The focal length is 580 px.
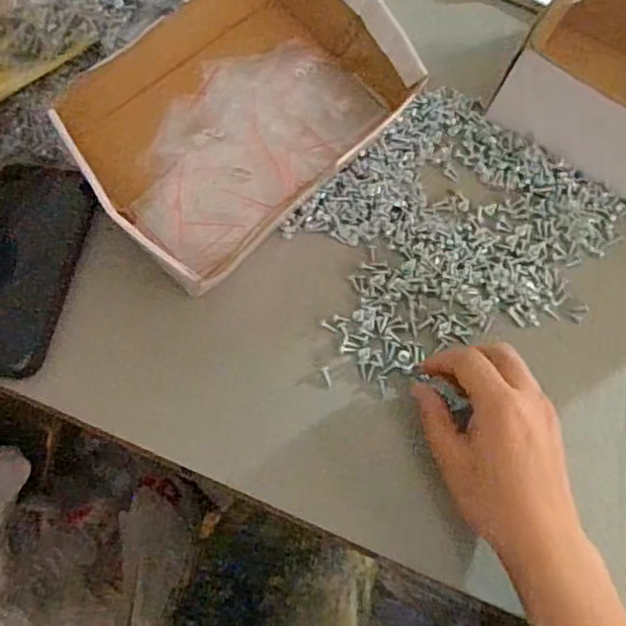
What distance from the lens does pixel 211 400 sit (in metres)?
0.409

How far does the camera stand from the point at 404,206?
18.30 inches

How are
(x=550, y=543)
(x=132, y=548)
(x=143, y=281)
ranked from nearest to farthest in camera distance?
(x=550, y=543) → (x=143, y=281) → (x=132, y=548)

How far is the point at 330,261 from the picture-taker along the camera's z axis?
448mm

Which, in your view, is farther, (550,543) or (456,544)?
(456,544)

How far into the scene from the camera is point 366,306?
0.437 metres

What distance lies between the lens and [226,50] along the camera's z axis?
459mm

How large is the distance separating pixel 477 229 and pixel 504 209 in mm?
34

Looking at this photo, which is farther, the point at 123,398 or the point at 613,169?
the point at 613,169

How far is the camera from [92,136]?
0.413 meters

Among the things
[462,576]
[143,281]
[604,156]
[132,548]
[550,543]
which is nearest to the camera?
[550,543]

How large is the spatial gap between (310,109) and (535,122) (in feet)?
0.638

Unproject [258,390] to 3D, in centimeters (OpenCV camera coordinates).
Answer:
(-3.9, 5.2, 41.5)

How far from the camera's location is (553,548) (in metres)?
0.336

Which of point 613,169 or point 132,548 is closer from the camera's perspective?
point 613,169

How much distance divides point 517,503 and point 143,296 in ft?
0.910

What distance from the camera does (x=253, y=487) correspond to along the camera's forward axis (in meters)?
0.388

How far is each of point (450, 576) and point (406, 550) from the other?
2.9 centimetres

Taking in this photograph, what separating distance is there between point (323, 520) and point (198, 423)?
0.102 meters

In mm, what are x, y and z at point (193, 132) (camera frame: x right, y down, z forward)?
(-94, -142, 438)

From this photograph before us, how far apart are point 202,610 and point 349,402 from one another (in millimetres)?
259

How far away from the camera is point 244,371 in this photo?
42.0cm

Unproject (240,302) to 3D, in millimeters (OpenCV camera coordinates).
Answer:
(-55, -9, 437)
